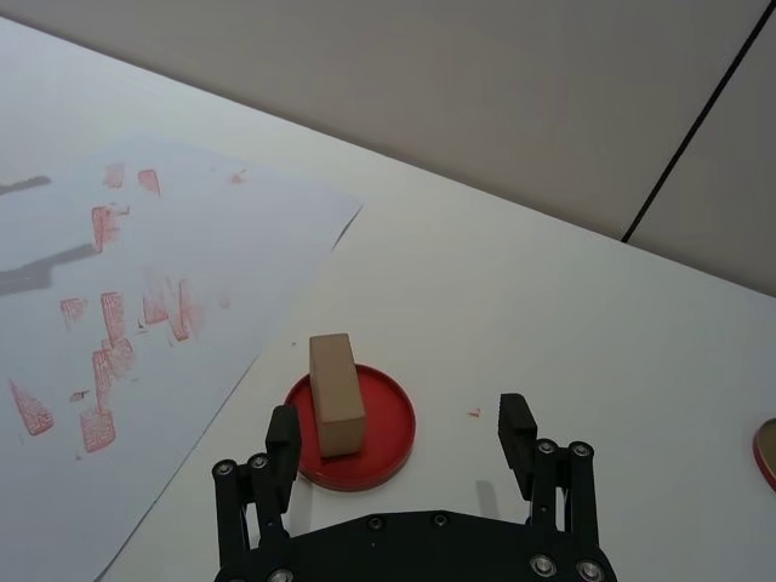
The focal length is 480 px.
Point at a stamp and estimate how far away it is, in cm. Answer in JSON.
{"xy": [336, 393], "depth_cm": 20.4}
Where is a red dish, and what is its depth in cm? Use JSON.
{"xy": [387, 428], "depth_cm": 23.6}
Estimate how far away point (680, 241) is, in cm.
40.2
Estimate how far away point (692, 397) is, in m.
0.29
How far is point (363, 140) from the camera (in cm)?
44.1
